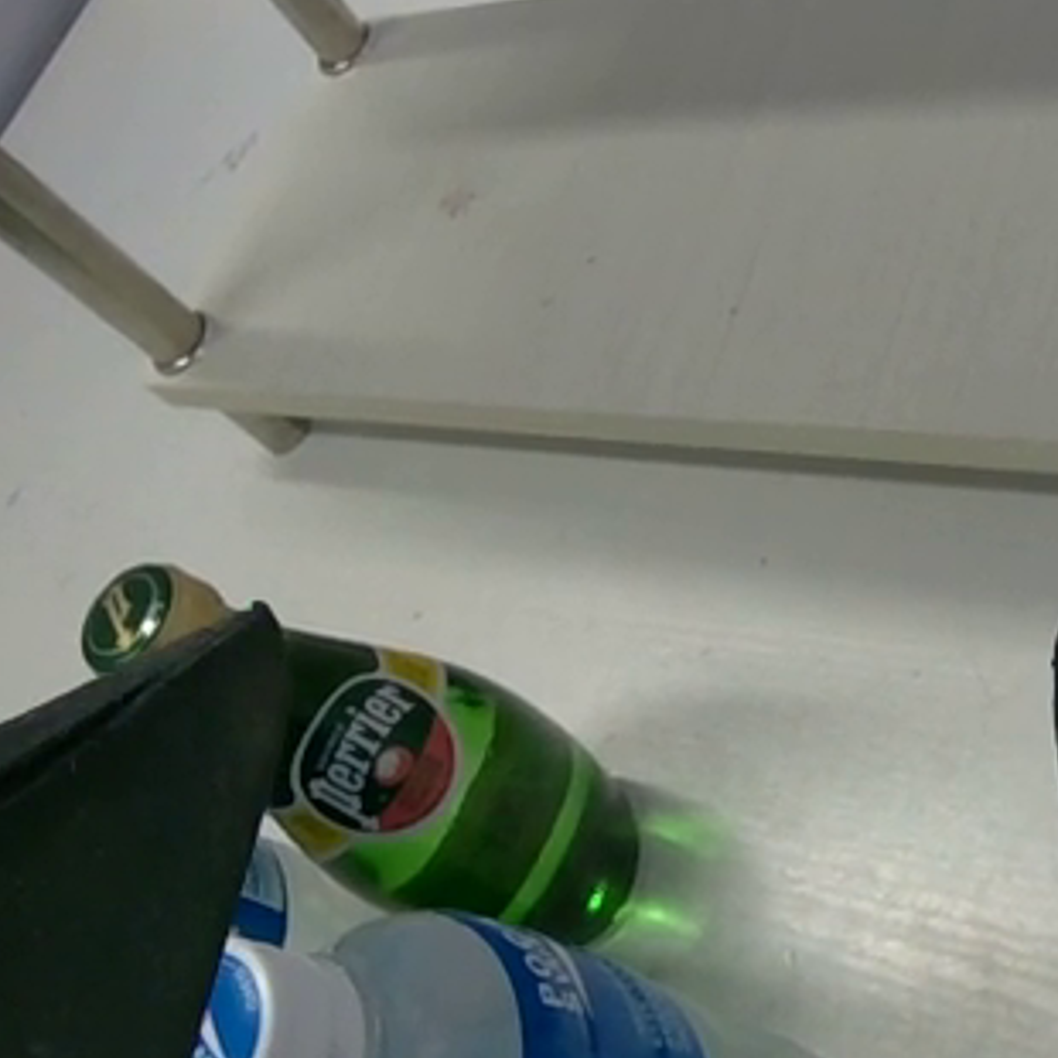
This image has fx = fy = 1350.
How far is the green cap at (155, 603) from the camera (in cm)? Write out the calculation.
Physical size ≈ 2.9 cm
Endpoints: (79, 640), (202, 581)
Size in the image = sqrt((202 - 79)^2 + (640 - 581)^2) = 136 px
Distance = focal length * physical size / size in the image = 1350 * 2.9 / 136 = 28.8 cm
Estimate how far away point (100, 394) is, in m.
0.66
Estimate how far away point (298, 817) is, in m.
0.32
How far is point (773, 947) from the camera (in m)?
0.38
